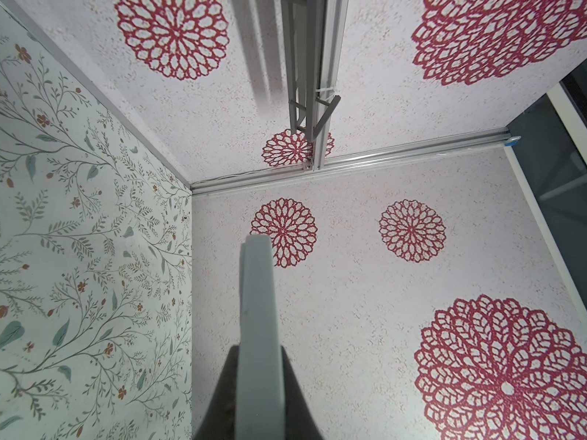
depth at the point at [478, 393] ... 64.5 centimeters
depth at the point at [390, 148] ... 78.7 centimeters
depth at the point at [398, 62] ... 50.5 centimeters
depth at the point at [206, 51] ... 41.1 centimeters
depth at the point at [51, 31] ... 30.3 centimeters
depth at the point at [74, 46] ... 33.9 centimeters
